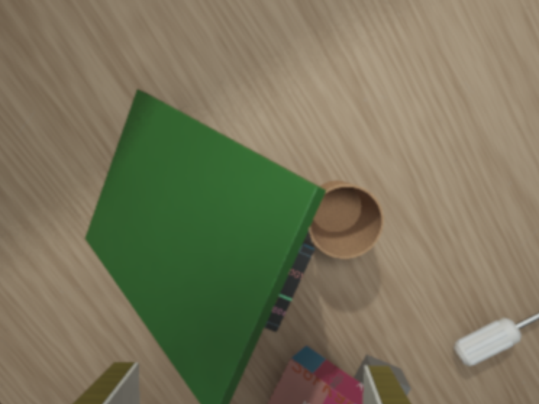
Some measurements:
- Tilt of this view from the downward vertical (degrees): 11
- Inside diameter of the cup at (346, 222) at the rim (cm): 4.8
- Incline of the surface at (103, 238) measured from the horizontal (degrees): 47
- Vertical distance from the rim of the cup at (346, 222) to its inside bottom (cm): 4.8
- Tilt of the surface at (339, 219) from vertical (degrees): 90
